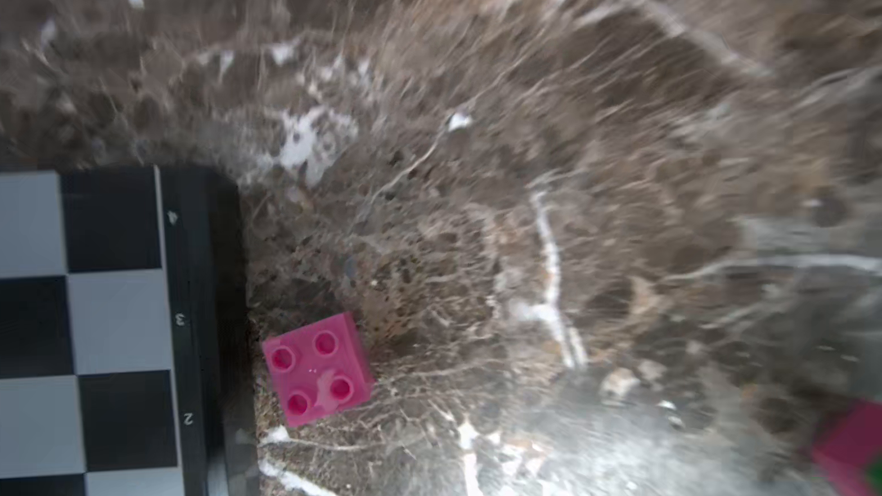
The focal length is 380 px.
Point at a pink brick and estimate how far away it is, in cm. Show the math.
Pixel: (318, 367)
Edge pixels: (273, 386), (364, 353)
Apparent span = √((364 - 273)² + (386 - 353)²) = 97 px
True span ≈ 3.4 cm
Distance = focal length × true span / apparent span = 380 × 3.4 / 97 = 13.3 cm
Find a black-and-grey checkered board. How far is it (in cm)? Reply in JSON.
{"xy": [41, 491], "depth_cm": 12.8}
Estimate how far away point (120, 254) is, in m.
0.125
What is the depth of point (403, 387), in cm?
15.8
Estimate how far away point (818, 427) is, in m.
0.162
